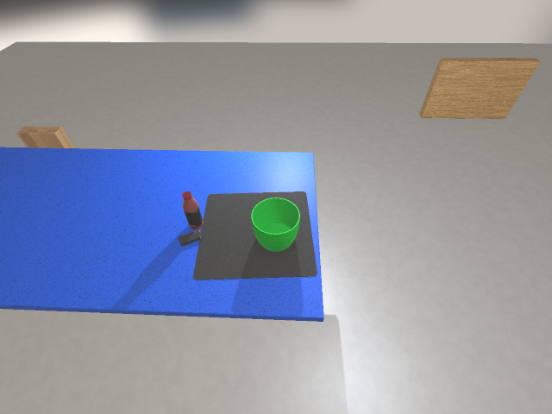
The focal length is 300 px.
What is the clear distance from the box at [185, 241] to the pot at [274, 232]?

Roughly 7.4 in.

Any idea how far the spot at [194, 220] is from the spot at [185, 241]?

Roughly 3.1 in.

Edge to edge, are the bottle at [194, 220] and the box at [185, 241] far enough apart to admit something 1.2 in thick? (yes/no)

No.

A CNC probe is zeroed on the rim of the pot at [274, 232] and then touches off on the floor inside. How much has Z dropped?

Roughly 4.4 in.

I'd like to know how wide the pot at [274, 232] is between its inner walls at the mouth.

Roughly 6.0 in.

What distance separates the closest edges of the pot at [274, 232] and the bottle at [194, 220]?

Roughly 7.8 in.

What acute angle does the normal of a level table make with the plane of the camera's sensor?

Roughly 47°.

